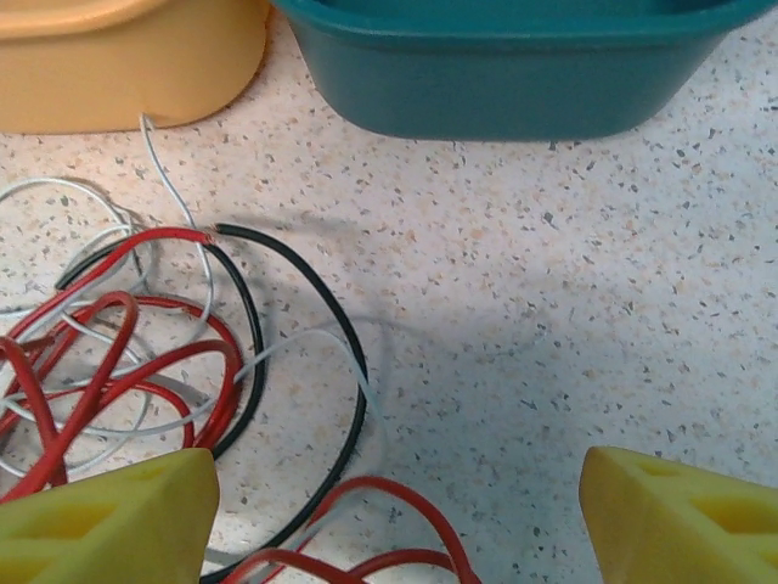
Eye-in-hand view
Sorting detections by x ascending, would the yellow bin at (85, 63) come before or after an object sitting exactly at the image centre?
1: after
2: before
2
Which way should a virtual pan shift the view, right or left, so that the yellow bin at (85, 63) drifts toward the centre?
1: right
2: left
2
